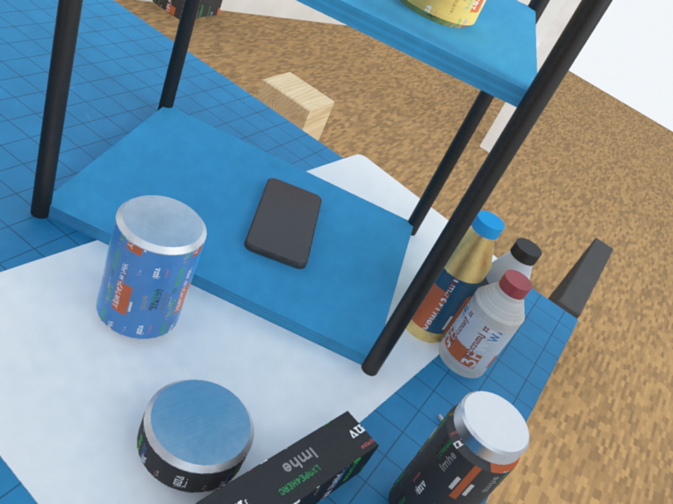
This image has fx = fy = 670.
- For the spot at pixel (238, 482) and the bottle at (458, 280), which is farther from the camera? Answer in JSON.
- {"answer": "bottle at (458, 280)"}
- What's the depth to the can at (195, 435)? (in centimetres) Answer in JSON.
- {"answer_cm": 50.0}
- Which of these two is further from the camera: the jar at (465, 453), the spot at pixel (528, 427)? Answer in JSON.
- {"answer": "spot at pixel (528, 427)"}
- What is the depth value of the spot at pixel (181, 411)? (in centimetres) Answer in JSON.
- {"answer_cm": 51.2}
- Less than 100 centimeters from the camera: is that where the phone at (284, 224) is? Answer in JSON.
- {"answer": true}
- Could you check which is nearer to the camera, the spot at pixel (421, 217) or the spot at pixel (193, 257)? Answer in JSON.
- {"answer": "spot at pixel (193, 257)"}
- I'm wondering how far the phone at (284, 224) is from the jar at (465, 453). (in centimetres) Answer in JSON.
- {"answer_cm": 36.6}
